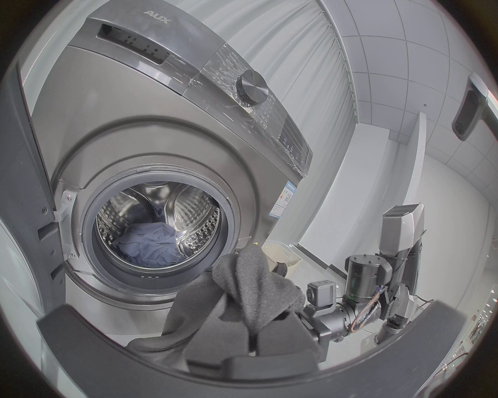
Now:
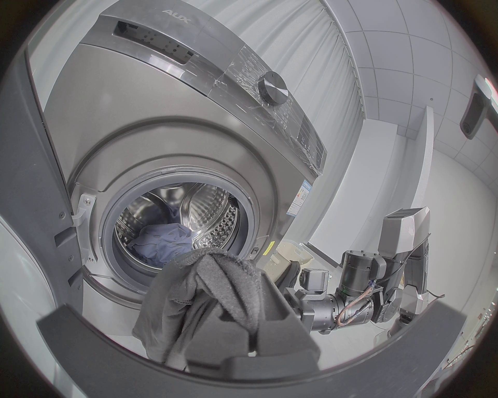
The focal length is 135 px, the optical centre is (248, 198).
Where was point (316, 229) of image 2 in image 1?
[306, 231]
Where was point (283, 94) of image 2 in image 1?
[263, 93]
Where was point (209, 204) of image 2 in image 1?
[195, 204]
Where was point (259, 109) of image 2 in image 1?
[237, 108]
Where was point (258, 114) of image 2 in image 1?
[236, 113]
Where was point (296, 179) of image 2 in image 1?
[279, 180]
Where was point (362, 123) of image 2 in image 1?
[355, 127]
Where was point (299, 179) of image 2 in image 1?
[283, 180]
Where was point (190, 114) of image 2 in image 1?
[166, 114]
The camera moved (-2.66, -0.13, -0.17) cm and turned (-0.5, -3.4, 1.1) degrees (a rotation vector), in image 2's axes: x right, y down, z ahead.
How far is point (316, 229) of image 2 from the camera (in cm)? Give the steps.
Same point in image 1: (306, 231)
Lens distortion: too large to triangulate
Estimated depth ≈ 226.4 cm
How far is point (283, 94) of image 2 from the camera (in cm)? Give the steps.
Same point in image 1: (263, 93)
Lens distortion: too large to triangulate
Estimated depth ≈ 19.2 cm
